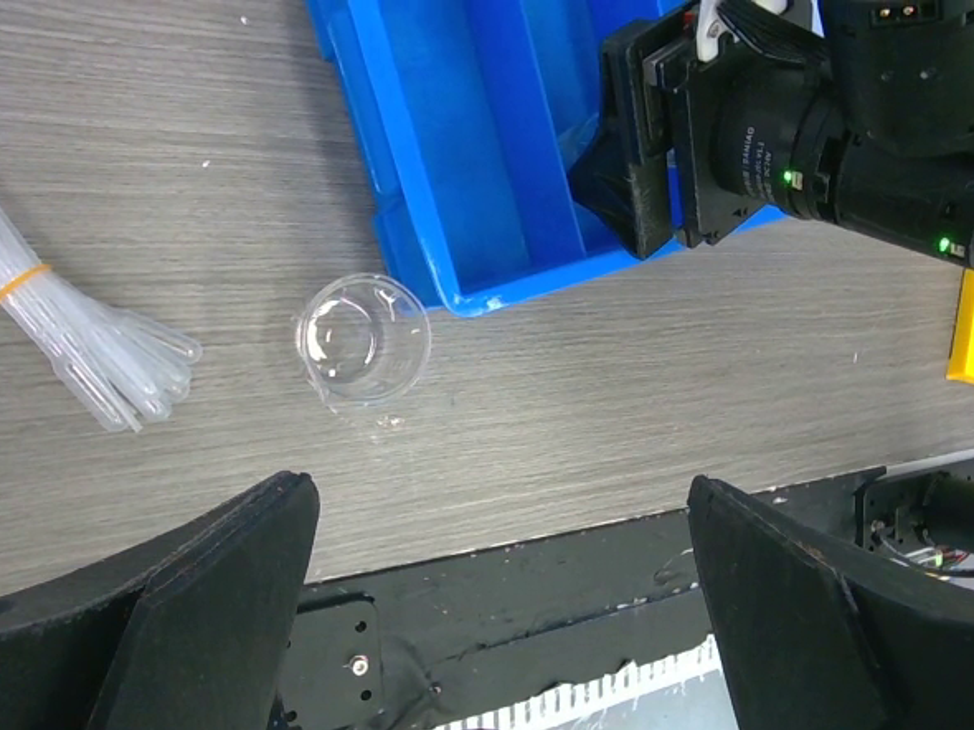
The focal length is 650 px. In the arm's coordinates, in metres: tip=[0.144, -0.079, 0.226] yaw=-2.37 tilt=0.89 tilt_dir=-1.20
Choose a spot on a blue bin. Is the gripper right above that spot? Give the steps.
Blue bin: pixel (464, 165)
Spot straight below the gripper: (325, 404)
Gap right in the picture ~ 0.077 m
Gap up in the picture ~ 0.131 m
Picture right, in the arm's axes = (cos(yaw), sin(yaw)) = (cos(-2.37), sin(-2.37)) = (-0.717, -0.697)
Picture up, in the arm's axes = (-sin(yaw), cos(yaw)) = (0.697, -0.717)
Move = gap right * picture right + gap up * picture up = 0.077 * (-0.717, -0.697) + 0.131 * (0.697, -0.717) = (0.036, -0.148) m
Goal = tip + move = (0.144, -0.079) + (0.036, -0.148) = (0.180, -0.227) m
Length of the move = sqrt(0.036**2 + (-0.148)**2) = 0.152 m
Lined up (within 0.02 m)? 0.152 >= 0.02, so no
